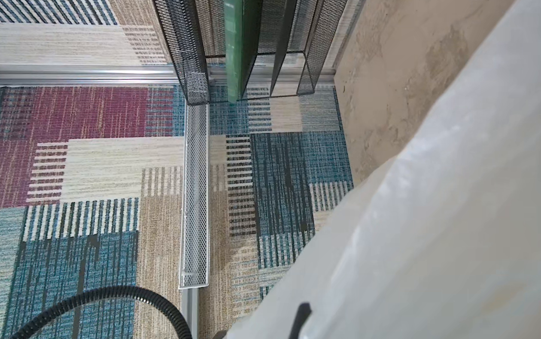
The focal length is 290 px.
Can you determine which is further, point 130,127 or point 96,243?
point 130,127

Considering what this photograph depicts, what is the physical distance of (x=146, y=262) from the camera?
0.685 m

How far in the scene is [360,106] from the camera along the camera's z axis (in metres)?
0.631

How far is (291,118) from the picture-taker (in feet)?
2.680

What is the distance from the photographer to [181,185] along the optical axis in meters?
0.741

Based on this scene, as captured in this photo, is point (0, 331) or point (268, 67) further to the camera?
point (268, 67)

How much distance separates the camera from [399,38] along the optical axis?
453 mm

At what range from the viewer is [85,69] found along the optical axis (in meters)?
0.782

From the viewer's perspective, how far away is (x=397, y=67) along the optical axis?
1.531 ft

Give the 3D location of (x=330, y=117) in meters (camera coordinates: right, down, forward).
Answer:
(0.179, -0.144, 0.826)

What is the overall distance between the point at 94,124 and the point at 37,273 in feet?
1.040

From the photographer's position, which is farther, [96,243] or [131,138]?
[131,138]

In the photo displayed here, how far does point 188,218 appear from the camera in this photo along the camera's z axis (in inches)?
26.91

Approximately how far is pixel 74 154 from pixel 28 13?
276mm

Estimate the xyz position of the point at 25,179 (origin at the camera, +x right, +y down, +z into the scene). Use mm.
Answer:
(-528, 17, 723)

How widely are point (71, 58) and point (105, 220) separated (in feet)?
1.197

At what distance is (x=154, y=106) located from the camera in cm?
79.7

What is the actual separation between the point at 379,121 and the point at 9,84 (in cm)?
87.2

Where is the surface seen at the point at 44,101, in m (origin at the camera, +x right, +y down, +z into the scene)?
(-0.535, -0.154, 0.781)

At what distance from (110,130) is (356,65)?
0.612 m

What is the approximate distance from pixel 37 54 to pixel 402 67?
0.796m
